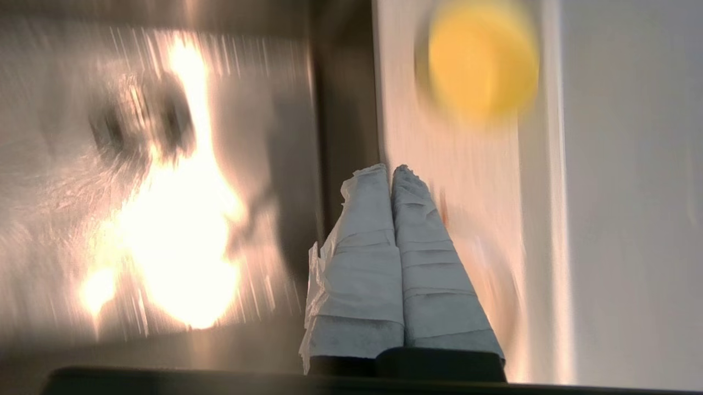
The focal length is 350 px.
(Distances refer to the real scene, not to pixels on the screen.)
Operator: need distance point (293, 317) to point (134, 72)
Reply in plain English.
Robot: From point (293, 317) to point (134, 72) it is 407 mm.
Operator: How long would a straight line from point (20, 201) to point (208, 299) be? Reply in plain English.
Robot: In the real scene, point (20, 201) and point (208, 299) are separated by 262 mm, point to point.
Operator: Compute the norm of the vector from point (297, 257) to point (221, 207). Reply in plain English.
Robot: The Euclidean distance from point (297, 257) to point (221, 207) measures 133 mm.
